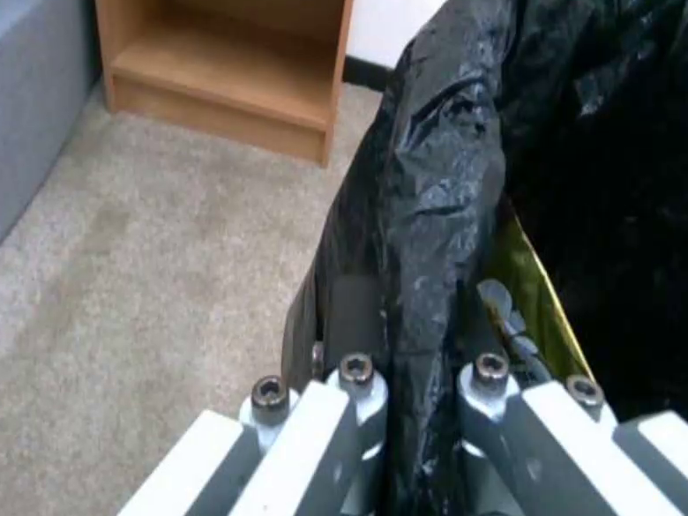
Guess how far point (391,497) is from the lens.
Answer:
approx. 0.090 meters
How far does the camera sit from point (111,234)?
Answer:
approx. 0.600 meters
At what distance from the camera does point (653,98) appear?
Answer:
approx. 0.178 meters
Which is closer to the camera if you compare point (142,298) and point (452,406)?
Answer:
point (452,406)
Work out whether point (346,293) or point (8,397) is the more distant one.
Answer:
point (8,397)
